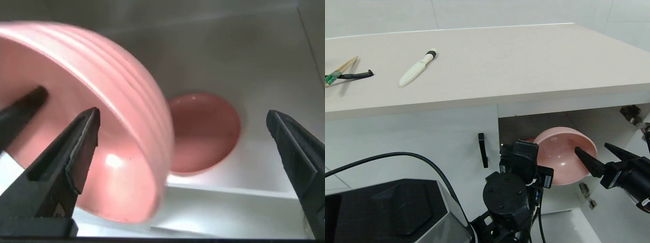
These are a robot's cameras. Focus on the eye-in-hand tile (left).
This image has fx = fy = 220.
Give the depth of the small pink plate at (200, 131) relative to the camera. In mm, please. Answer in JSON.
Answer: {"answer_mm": 389}
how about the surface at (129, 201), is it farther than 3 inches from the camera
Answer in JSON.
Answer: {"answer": true}
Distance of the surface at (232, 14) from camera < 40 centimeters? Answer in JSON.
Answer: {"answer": false}
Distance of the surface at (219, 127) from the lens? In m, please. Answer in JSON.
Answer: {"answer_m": 0.382}
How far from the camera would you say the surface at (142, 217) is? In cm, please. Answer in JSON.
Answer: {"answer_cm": 15.7}
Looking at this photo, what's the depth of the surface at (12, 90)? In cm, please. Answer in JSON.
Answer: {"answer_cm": 17.9}
